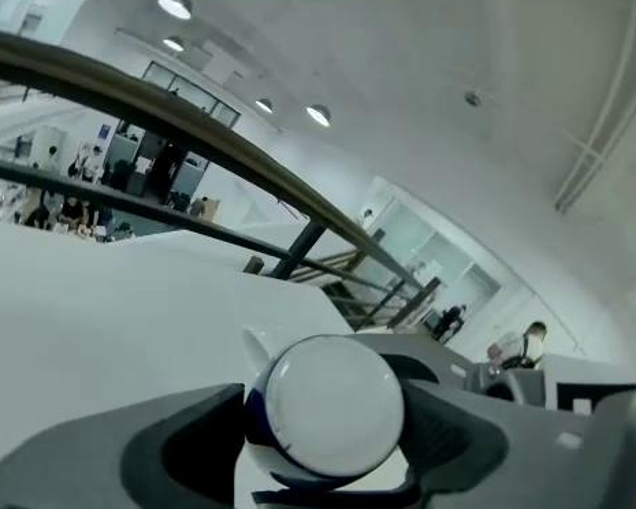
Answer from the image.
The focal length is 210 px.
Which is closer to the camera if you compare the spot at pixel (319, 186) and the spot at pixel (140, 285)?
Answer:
The spot at pixel (140, 285).
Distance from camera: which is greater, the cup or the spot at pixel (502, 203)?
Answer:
The spot at pixel (502, 203).
